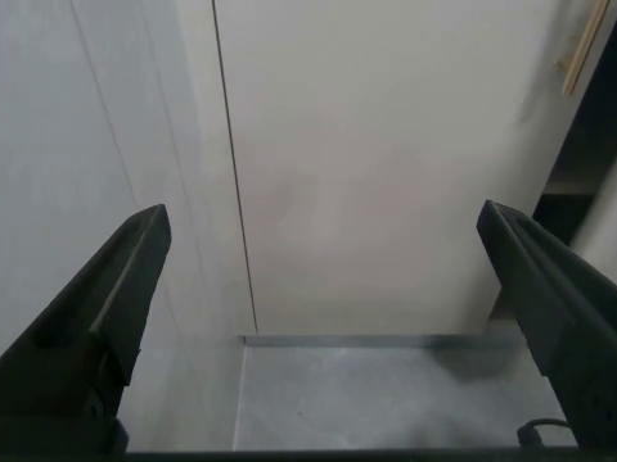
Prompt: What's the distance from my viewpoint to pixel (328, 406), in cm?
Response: I'd say 73.1 cm.

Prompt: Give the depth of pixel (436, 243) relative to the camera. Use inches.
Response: 23.9 in or so.

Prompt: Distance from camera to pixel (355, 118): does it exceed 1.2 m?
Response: No

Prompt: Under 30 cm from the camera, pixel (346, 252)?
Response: No

